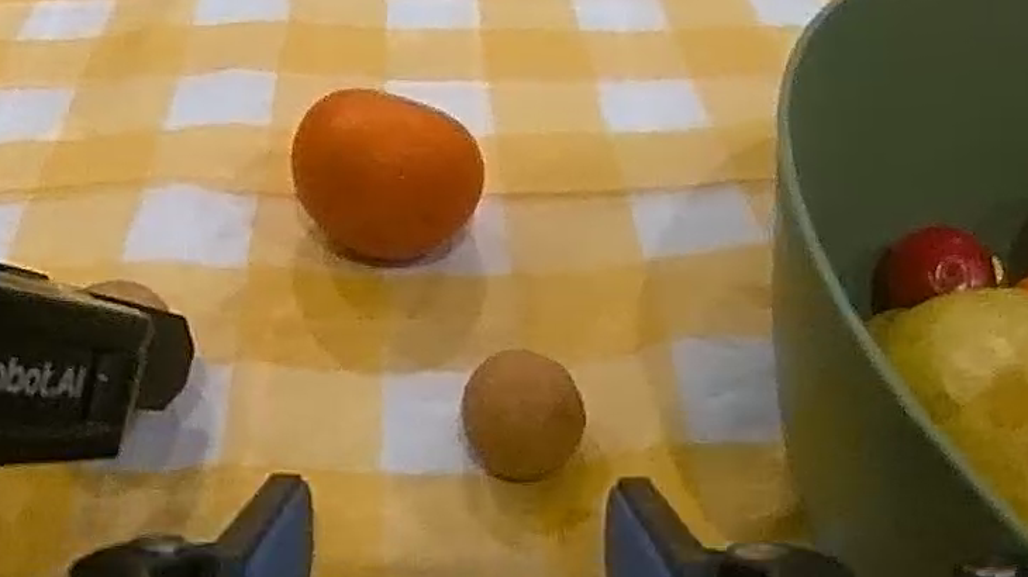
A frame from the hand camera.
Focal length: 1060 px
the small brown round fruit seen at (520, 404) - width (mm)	24
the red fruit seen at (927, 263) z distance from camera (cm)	21.9
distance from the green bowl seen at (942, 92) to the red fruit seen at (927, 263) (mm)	40
